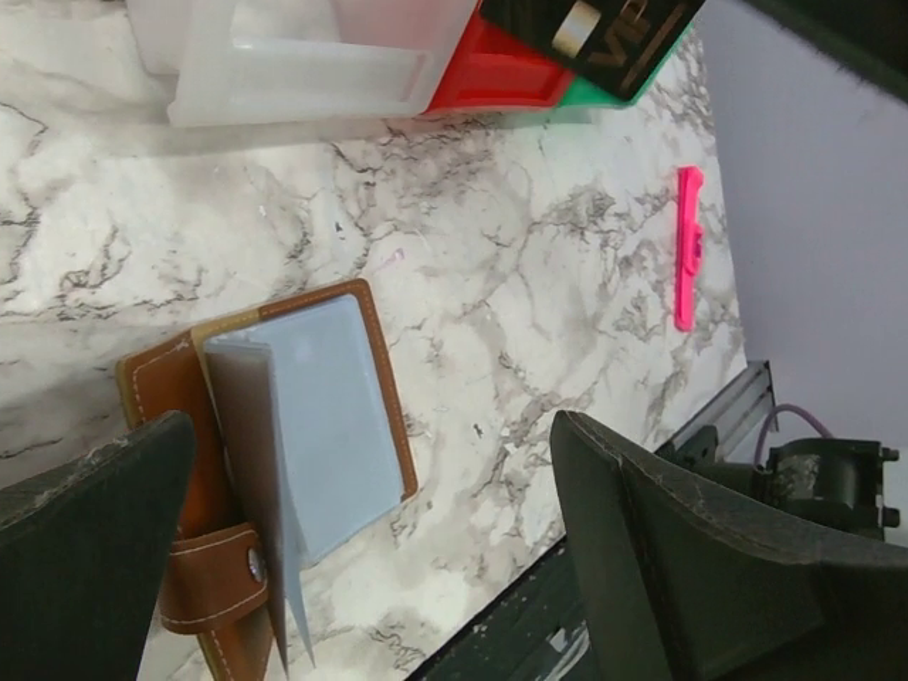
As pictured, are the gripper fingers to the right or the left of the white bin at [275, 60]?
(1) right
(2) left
1
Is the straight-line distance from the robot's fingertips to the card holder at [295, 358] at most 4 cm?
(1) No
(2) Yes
1
